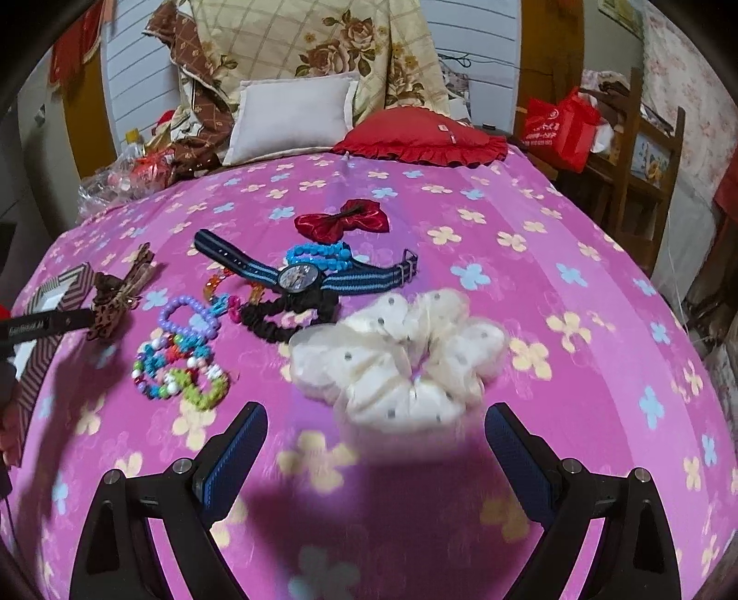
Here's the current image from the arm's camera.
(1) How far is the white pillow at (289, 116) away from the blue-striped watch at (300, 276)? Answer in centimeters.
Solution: It comes to 75 cm.
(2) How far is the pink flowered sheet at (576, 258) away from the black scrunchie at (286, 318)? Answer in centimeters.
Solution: It comes to 33 cm.
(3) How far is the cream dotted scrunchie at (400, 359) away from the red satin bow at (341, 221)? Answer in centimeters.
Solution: It comes to 20 cm.
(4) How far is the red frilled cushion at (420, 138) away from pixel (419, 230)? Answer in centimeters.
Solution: It comes to 33 cm.
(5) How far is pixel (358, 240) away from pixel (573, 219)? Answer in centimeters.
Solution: It comes to 36 cm.
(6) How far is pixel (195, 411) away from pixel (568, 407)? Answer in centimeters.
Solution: It comes to 26 cm.
